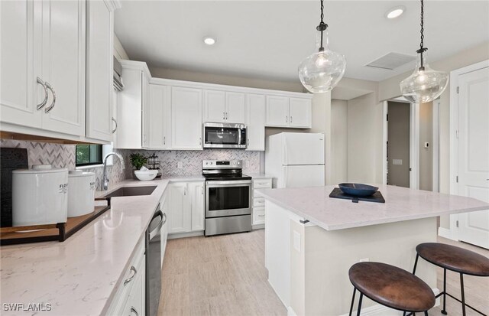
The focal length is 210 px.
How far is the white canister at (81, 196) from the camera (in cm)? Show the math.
Endpoints: (81, 170), (80, 216)
Actual span ≈ 25.6 cm
Span in the image = sqrt((81 - 80)^2 + (216 - 170)^2) = 46 px
Distance = focal length * actual span / span in the image = 210 * 25.6 / 46 = 116.9 cm
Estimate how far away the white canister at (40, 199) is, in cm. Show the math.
Endpoints: (39, 165), (39, 225)
Actual span ≈ 25.8 cm
Span in the image = 225 - 165 = 60 px
Distance = focal length * actual span / span in the image = 210 * 25.8 / 60 = 90.3 cm
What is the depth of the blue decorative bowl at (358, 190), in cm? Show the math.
Endpoints: (338, 187), (378, 189)
Actual span ≈ 33.2 cm
Span in the image = sqrt((378 - 338)^2 + (189 - 187)^2) = 40 px
Distance = focal length * actual span / span in the image = 210 * 33.2 / 40 = 174.3 cm
